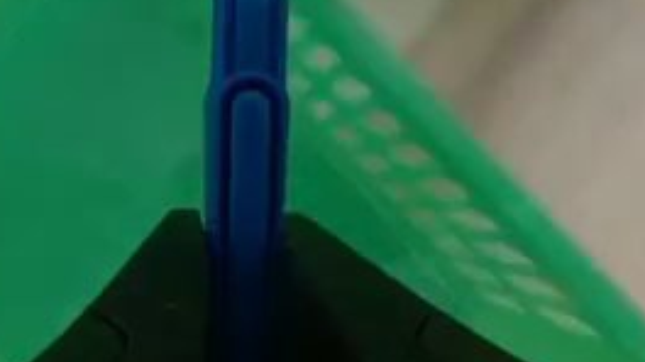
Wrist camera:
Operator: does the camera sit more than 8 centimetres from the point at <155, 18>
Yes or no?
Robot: yes
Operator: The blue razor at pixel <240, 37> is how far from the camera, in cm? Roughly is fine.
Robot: 9 centimetres or so.
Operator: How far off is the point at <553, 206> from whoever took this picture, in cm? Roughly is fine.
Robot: Roughly 18 centimetres from the viewpoint.
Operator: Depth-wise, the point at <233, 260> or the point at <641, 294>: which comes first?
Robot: It's the point at <233, 260>.
